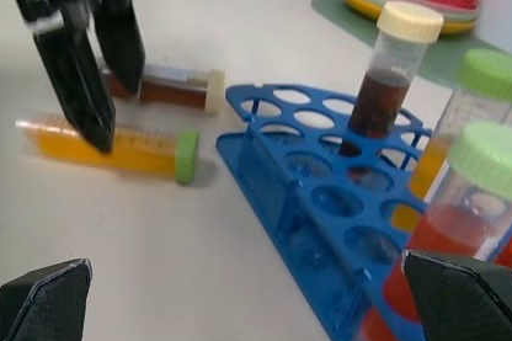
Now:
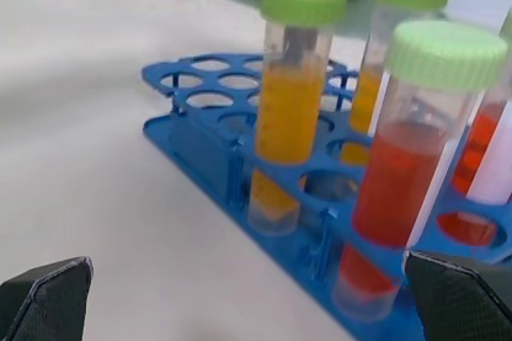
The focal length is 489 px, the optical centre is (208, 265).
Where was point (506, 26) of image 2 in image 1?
out of view
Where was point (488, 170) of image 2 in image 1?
out of view
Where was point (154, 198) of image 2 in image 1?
[209, 213]
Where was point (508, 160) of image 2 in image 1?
out of view
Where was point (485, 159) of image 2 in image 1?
out of view
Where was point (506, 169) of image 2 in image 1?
out of view
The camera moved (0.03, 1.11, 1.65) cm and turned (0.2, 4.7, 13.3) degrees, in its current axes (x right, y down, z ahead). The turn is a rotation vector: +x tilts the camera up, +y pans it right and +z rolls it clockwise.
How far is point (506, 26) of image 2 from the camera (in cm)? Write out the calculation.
Same point in image 1: out of view, so can't triangulate
Depth by eye ≈ 17.1 cm
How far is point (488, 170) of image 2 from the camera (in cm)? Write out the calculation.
Same point in image 1: out of view, so can't triangulate
Depth by eye ≈ 20.2 cm
